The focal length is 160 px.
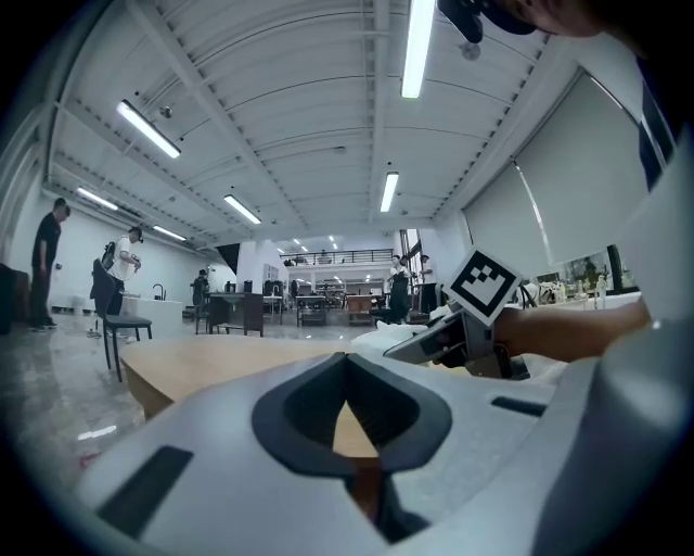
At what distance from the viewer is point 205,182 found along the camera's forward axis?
2388 millimetres

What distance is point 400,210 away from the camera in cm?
398.7

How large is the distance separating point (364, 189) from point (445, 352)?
3.543 meters

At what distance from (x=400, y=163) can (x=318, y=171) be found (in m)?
1.453

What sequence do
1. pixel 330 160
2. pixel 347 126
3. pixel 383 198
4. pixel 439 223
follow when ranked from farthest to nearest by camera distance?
1. pixel 439 223
2. pixel 383 198
3. pixel 330 160
4. pixel 347 126

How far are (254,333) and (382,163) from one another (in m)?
3.785

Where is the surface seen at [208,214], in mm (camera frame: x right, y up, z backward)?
(-3468, 1561, -3327)

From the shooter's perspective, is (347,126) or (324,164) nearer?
(347,126)

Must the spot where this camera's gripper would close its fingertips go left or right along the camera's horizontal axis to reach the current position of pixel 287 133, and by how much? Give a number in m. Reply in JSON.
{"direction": "left", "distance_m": 0.800}

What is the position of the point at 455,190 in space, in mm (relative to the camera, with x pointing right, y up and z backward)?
(2436, 1869, -2958)

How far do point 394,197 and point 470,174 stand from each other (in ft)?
5.427

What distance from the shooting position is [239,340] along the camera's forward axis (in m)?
0.578

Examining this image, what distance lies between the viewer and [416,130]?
1.767 m

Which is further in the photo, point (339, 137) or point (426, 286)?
point (426, 286)

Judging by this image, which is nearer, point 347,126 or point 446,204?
point 347,126

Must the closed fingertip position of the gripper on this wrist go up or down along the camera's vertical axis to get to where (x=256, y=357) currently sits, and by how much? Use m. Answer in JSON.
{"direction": "down", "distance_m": 0.172}

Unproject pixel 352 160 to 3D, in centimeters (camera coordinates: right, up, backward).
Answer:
(13.4, 191.7, -239.0)

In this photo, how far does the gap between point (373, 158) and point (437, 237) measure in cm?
313.4

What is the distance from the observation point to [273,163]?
7.586ft

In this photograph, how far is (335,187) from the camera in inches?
121.36

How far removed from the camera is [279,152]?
6.916 feet

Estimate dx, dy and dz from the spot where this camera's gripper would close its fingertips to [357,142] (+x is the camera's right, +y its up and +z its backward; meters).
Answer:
(0.176, 2.029, -1.932)

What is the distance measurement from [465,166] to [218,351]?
3.954 m

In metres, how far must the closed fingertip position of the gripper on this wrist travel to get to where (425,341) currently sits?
0.128

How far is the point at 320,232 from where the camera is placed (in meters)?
4.575

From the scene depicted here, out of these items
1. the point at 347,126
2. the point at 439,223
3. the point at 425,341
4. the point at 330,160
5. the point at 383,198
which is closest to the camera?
the point at 425,341

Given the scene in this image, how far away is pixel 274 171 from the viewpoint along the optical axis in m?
2.483
